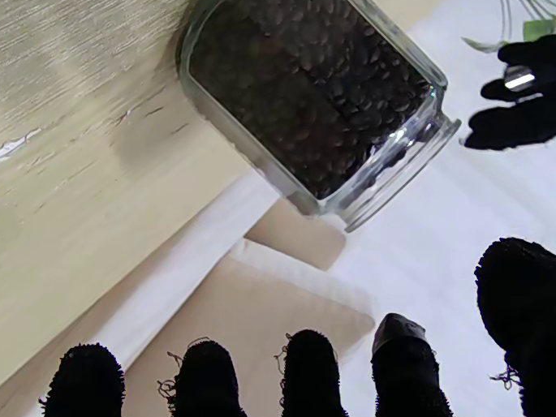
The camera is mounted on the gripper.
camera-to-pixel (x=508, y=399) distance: 565 mm.
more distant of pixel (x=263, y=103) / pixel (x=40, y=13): Pixel (x=263, y=103).
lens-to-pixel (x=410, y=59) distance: 226 mm.
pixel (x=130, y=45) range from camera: 219 mm.
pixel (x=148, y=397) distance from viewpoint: 518 mm.
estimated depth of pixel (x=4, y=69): 175 mm.
